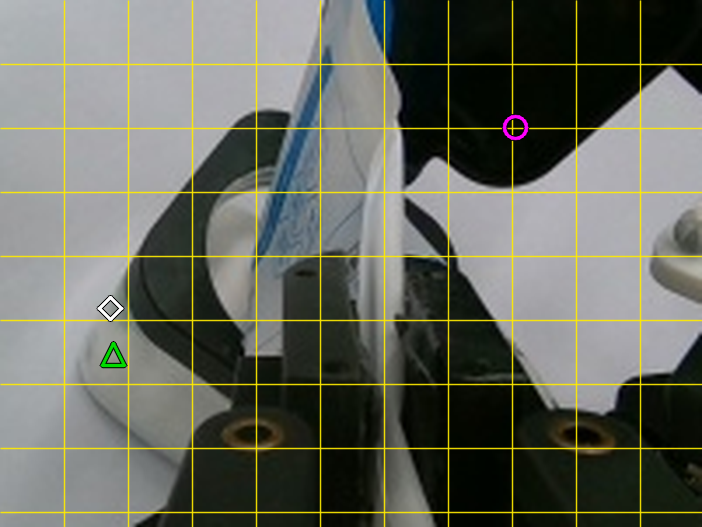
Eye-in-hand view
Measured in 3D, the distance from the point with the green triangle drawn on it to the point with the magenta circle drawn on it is 124 millimeters.
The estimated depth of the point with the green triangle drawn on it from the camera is 206 millimeters.
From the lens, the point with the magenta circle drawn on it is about 203 millimeters away.
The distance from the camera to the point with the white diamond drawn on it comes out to 207 millimeters.
